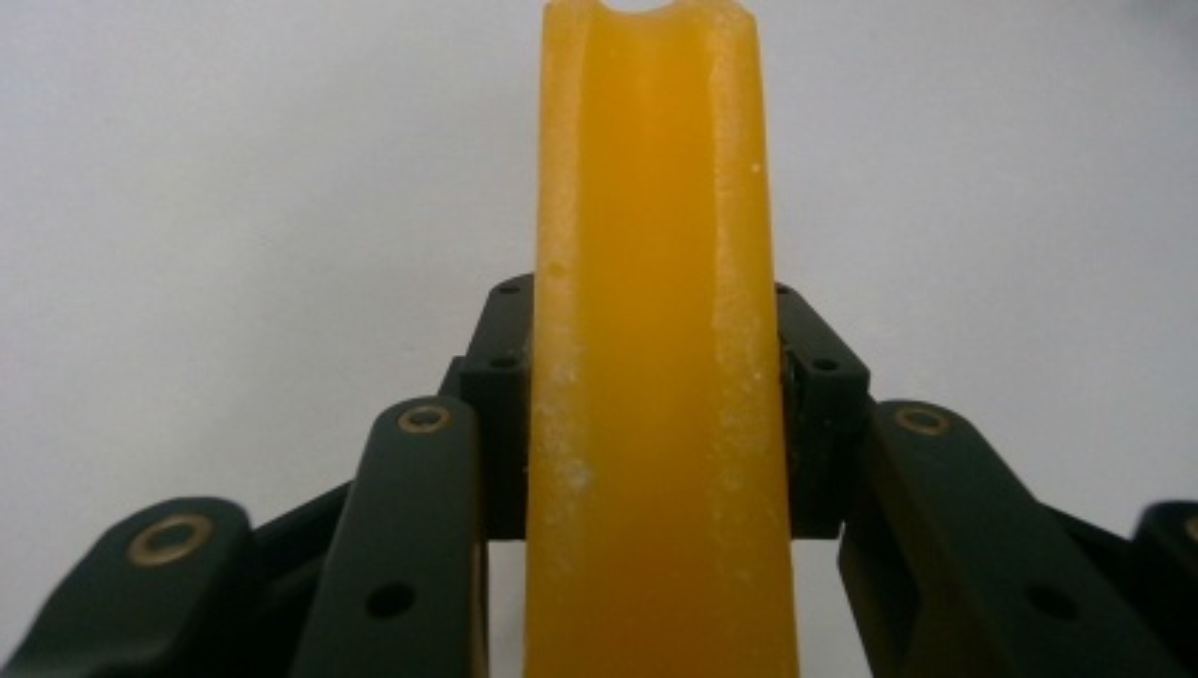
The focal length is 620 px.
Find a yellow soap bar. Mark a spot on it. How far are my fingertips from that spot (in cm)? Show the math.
Where the fingertips would meet: pixel (626, 312), depth ≈ 10.8 cm
Yellow soap bar: pixel (659, 529), depth ≈ 7.4 cm
Forward = object depth - fingertip depth = 7.4 - 10.8 = -3.4 cm
Right of the fingertips ≈ 0.3 cm
Down from the fingertips ≈ 2.8 cm
Distance = √(forward² + right² + down²) = √((-3.4)² + 0.3² + 2.8²) = 4.4 cm
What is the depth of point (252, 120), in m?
0.188
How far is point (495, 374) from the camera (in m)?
0.081
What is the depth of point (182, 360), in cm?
17.1
